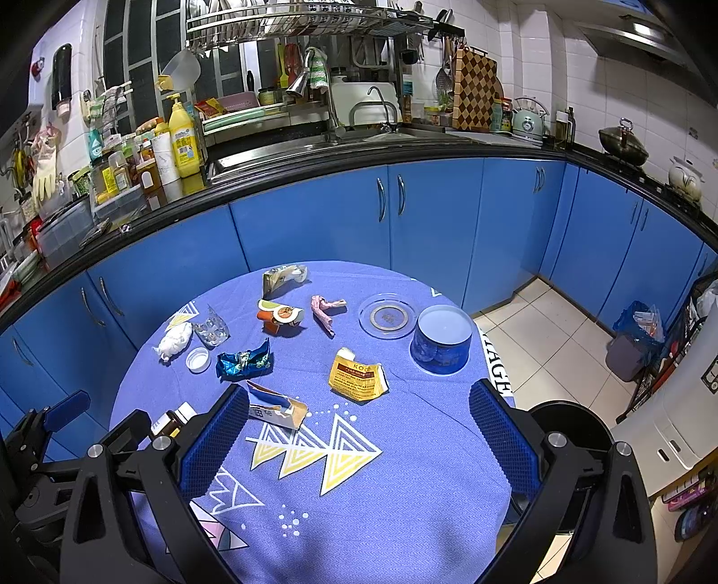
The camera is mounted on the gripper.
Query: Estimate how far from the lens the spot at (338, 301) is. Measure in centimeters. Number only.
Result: 41.8
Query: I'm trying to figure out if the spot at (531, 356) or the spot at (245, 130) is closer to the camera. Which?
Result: spot at (245, 130)
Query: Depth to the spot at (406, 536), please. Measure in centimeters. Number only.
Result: 18.3
